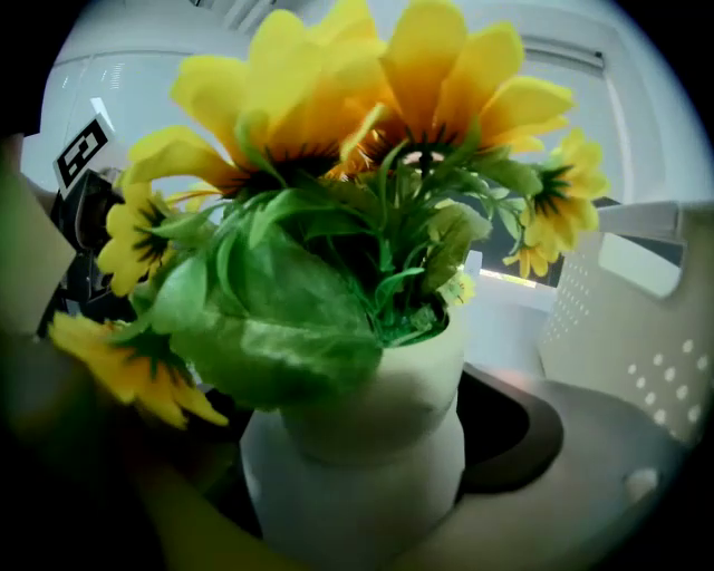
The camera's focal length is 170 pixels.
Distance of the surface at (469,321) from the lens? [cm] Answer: roughly 19.0 centimetres
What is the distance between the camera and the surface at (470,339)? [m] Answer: roughly 0.160 metres
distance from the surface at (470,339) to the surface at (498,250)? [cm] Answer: roughly 29.2 centimetres
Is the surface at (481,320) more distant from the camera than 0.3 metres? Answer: no
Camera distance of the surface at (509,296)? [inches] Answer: roughly 9.9 inches
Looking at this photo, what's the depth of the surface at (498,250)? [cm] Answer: roughly 31.8 centimetres
